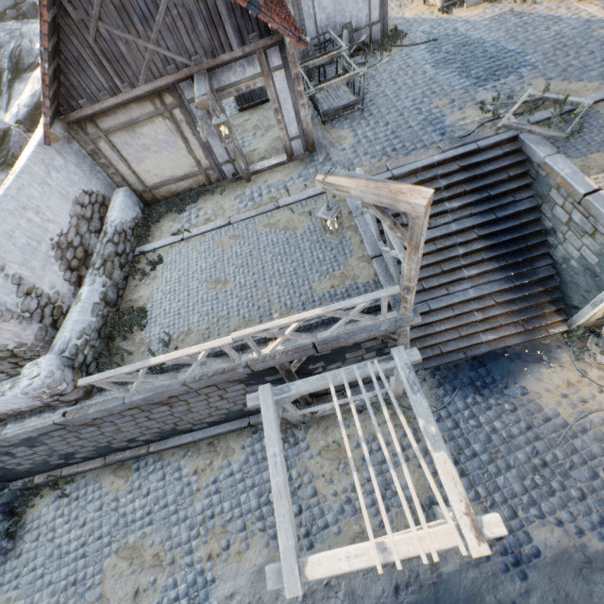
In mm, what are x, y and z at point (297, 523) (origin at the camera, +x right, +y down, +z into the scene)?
(-105, 5479, 7477)

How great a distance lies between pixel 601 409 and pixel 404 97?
10144 millimetres

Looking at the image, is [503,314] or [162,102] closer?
[162,102]

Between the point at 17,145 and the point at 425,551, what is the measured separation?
1482 cm

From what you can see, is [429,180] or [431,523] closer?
[431,523]

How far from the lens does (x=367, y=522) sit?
470cm

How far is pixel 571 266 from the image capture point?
7441mm

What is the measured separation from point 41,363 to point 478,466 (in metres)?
9.82

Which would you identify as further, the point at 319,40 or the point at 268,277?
the point at 319,40

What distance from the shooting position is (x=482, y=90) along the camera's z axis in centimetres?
892

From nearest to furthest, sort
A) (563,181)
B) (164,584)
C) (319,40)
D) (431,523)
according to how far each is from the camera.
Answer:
(431,523) → (563,181) → (164,584) → (319,40)

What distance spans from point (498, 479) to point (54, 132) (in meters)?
12.7

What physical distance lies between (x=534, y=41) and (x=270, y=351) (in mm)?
12641

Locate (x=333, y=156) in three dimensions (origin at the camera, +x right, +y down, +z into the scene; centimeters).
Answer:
(94, -433, 898)

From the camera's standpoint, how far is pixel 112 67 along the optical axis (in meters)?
6.41

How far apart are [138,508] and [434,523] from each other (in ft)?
25.8

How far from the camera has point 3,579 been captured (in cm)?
836

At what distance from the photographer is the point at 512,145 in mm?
7805

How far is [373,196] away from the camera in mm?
3773

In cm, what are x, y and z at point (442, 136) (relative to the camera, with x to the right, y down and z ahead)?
(387, -457, 834)

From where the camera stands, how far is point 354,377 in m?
5.91

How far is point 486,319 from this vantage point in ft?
27.3

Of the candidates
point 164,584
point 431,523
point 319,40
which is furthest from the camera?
point 319,40
